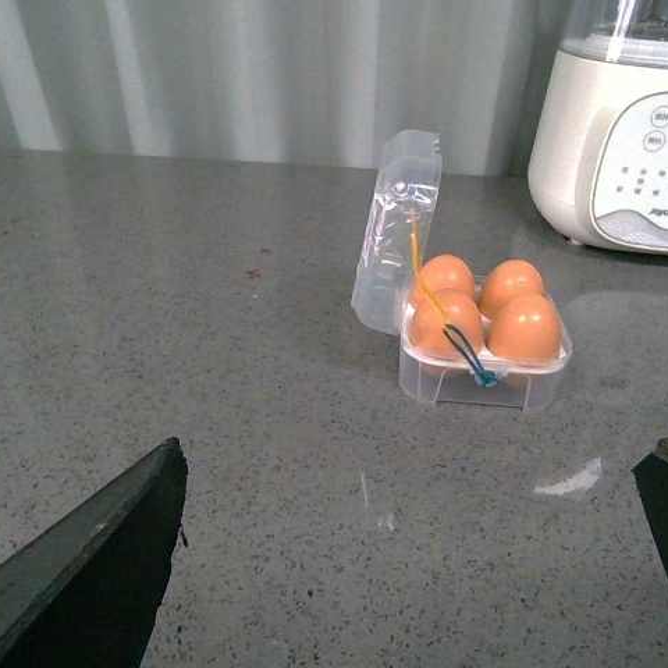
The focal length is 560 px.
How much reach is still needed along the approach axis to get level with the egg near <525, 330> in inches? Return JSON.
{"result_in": 7.5}

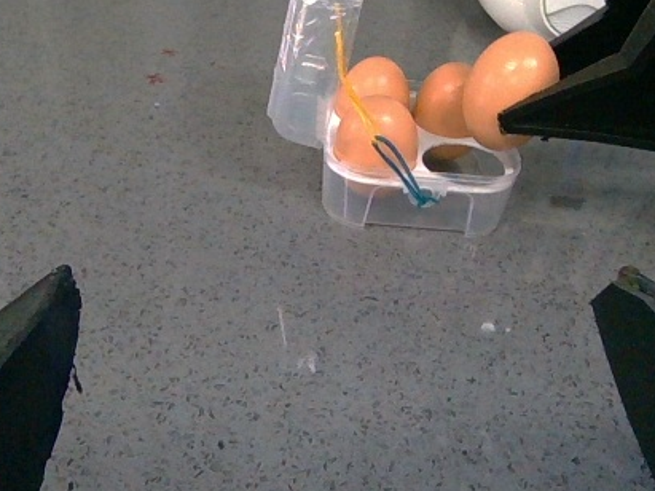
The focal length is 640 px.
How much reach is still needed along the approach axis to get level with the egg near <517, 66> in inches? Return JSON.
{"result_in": 7.5}

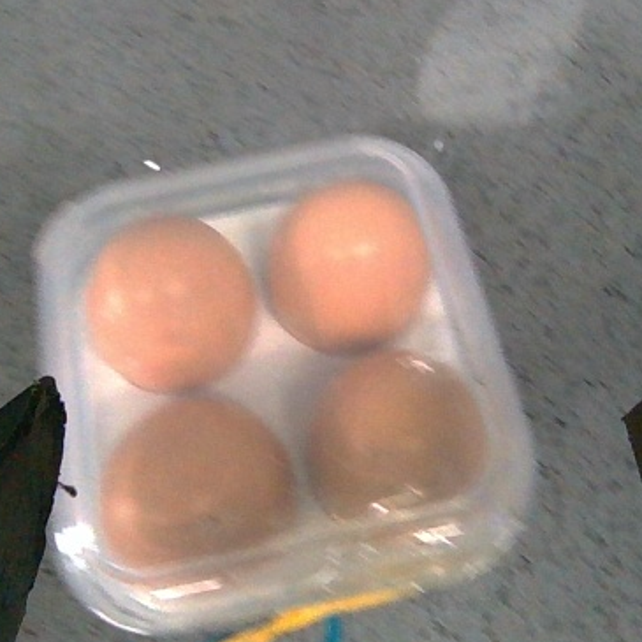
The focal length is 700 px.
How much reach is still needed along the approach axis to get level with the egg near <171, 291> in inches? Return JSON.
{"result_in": 2.0}

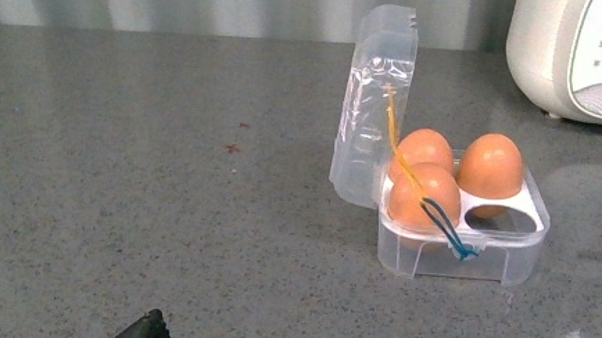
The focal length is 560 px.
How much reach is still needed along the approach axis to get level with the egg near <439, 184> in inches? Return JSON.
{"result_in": 7.9}

